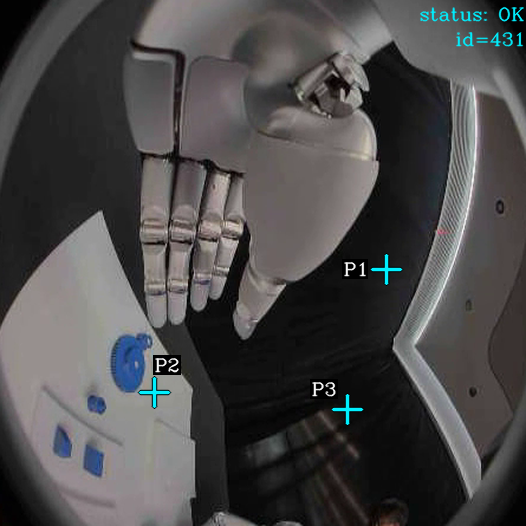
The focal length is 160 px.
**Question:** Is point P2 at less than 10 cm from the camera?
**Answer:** nope

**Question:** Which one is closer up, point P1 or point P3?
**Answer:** point P1

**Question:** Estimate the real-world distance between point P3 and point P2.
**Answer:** 177.9 cm

